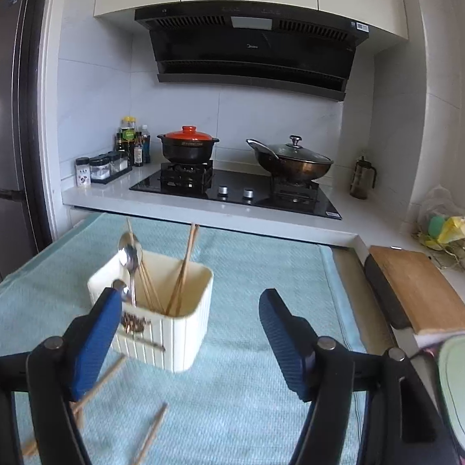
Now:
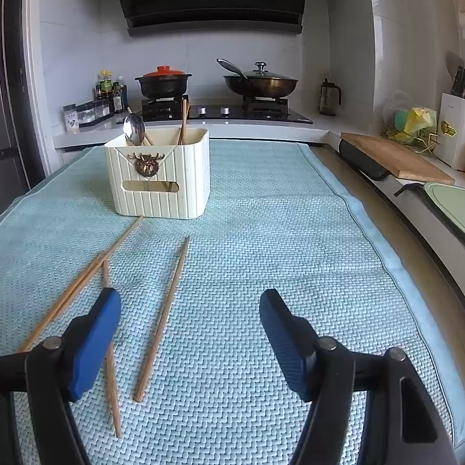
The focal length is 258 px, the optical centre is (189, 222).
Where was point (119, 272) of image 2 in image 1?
[92, 426]
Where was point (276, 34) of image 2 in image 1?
[316, 98]
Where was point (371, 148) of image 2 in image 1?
[399, 280]
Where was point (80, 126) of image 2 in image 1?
[92, 182]
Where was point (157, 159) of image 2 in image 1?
[142, 323]
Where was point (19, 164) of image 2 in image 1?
[26, 210]
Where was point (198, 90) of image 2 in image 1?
[225, 152]
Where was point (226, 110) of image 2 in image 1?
[249, 194]
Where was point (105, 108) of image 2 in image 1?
[123, 162]
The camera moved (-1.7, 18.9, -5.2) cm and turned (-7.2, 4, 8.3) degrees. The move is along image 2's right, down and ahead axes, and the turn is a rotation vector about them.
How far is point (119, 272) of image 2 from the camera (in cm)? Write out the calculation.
In image 1: (92, 426)
Lens distortion: too large to triangulate
Estimated depth ~ 31.9 cm
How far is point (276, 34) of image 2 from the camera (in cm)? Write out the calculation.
In image 1: (316, 98)
Lens distortion: too large to triangulate
Estimated depth ~ 102.4 cm
